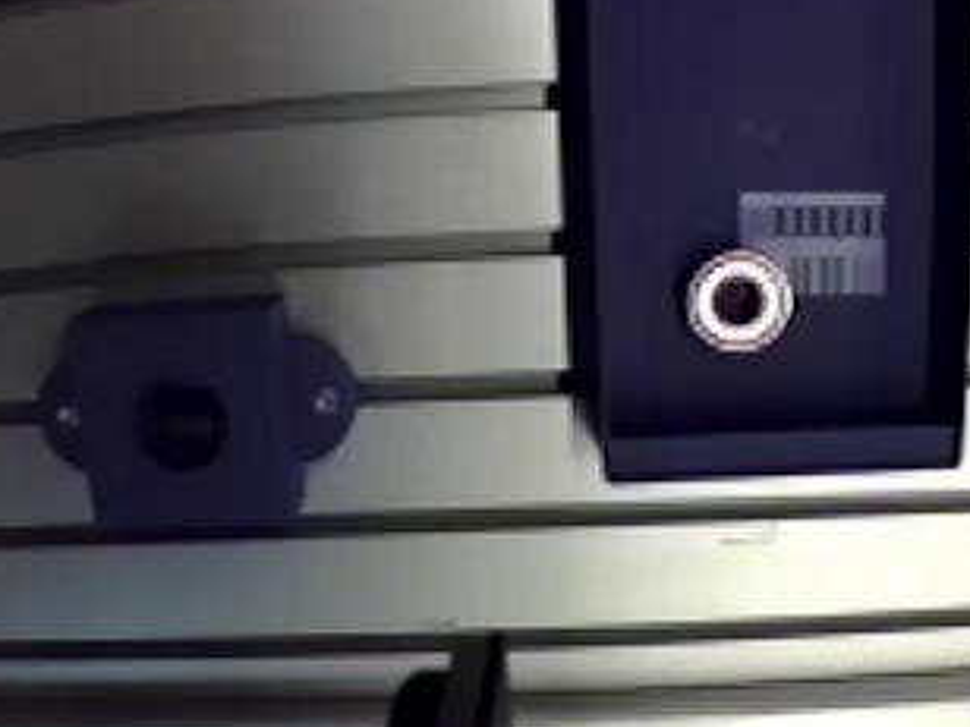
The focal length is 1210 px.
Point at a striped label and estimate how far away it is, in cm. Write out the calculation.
Position in the image: (817, 231)
Edge pixels: (812, 193), (812, 297)
Size in pixels = 297 - 193 = 104 px
Actual size ≈ 3.6 cm
Depth = focal length · actual size / size in pixels = 1210 · 3.6 / 104 = 41.9 cm
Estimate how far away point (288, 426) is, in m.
0.40
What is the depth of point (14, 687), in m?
0.46
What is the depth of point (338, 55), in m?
0.37
